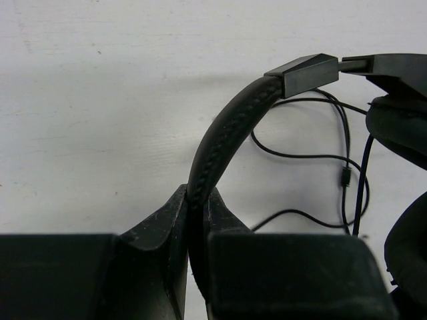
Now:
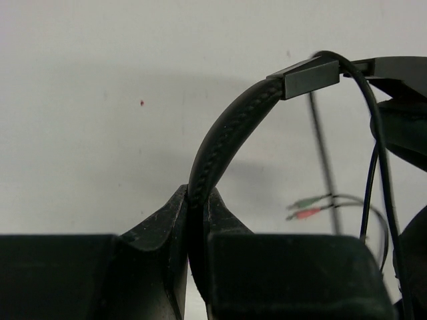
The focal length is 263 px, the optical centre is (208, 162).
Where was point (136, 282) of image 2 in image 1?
on the gripper
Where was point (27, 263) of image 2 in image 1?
on the gripper
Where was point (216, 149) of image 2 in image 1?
moved
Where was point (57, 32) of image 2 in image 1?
out of view
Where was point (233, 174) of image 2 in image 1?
[121, 96]
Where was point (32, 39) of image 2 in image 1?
out of view
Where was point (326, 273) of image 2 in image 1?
on the gripper
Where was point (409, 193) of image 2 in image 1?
hidden
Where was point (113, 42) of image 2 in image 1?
out of view
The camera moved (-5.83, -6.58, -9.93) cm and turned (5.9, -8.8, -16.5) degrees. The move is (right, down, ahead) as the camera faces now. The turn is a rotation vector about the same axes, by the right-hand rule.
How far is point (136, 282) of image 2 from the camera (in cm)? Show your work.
Same point in image 1: it moves with the camera, so can't triangulate
Depth by eye ~ 4.5 cm
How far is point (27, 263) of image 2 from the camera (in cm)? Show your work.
Same point in image 1: it moves with the camera, so can't triangulate
Depth by eye ~ 3.2 cm
